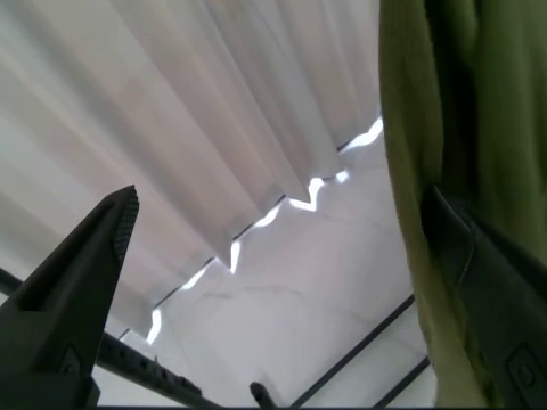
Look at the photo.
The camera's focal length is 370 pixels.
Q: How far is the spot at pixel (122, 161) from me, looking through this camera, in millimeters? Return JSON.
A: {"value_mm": 1086}
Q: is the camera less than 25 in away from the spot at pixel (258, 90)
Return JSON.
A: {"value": false}
